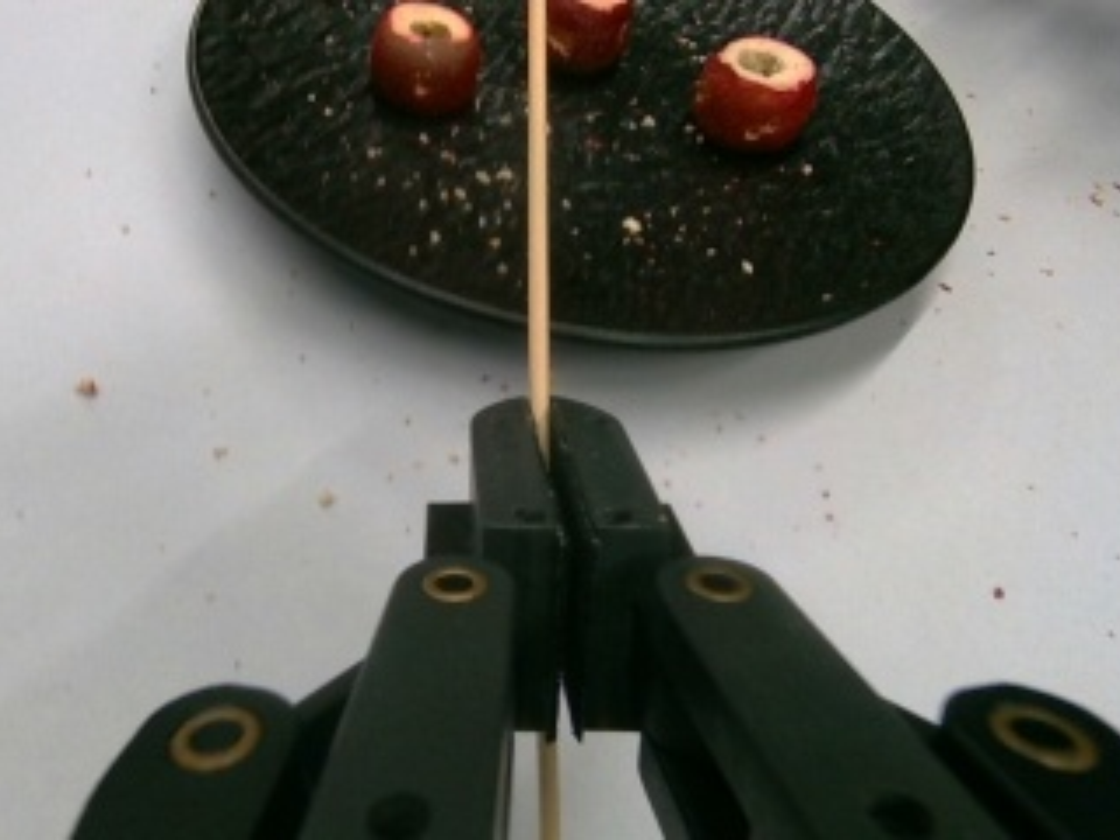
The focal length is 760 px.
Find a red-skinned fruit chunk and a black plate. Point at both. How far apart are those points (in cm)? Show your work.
Red-skinned fruit chunk: at (425, 40), depth ≈ 19.3 cm
Black plate: at (785, 239), depth ≈ 18.5 cm
Offset in the image plane ≈ 10.3 cm
Depth offset = 19.3 − 18.5 = 0.8 cm
Total distance = √(offset in the image plane² + depth offset²) = √(10.3² + 0.8²) = 10.3 cm
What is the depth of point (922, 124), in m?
0.208
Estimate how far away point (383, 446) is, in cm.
15.7
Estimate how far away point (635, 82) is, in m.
0.225
